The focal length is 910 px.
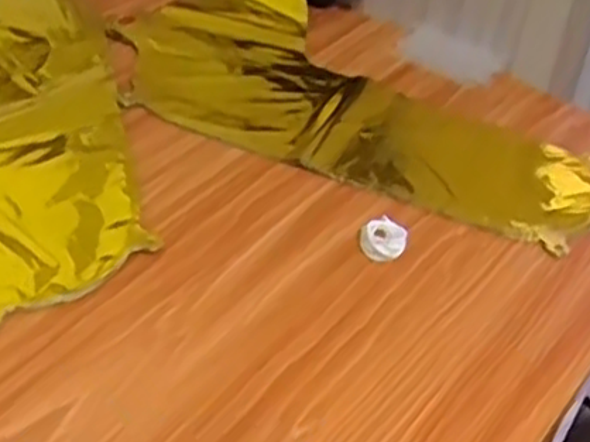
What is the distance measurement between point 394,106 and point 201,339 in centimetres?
27.2

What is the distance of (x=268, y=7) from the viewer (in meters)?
0.789

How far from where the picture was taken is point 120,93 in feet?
2.202

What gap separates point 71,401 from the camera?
46.9cm

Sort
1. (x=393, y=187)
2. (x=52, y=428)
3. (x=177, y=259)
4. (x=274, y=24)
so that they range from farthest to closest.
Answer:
(x=274, y=24), (x=393, y=187), (x=177, y=259), (x=52, y=428)

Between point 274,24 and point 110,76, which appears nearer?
point 110,76

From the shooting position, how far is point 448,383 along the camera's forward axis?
0.492m

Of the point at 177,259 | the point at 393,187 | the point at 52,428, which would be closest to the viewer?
the point at 52,428

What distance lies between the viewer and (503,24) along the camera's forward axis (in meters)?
0.726

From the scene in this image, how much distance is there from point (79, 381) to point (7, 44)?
334 mm

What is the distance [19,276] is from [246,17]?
343mm

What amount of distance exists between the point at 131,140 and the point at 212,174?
6.7 centimetres

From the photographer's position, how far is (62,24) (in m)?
0.735

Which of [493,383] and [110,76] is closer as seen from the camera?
[493,383]

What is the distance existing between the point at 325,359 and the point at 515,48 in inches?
14.24

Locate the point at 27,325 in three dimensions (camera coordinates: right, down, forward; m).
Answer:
(-0.147, 0.058, 0.502)

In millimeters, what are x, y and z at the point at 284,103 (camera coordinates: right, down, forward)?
(-8, -88, 682)

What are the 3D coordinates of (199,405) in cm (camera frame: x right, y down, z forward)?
(-5.0, 9.7, 47.4)

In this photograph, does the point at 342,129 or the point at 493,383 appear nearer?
the point at 493,383

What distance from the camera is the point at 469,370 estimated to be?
0.497 metres

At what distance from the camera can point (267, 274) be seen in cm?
54.2

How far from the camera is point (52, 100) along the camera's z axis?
2.174 ft

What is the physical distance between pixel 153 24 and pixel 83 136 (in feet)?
0.505
